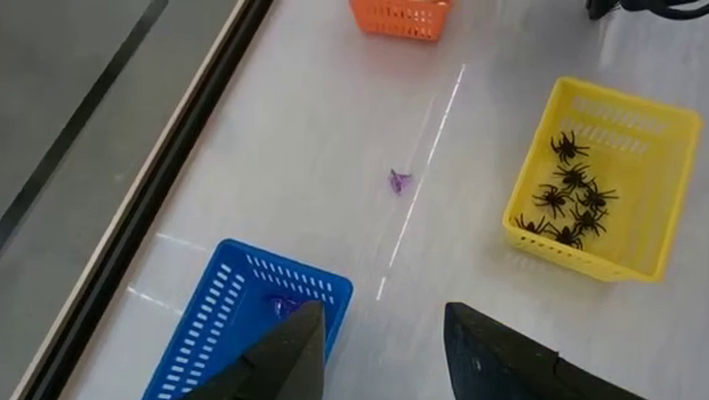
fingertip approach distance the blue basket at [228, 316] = 22.8 centimetres
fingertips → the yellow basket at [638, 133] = 36.8 centimetres
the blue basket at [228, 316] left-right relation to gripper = left
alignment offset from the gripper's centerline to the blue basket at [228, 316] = left: 11.2 centimetres, then down: 12.7 centimetres
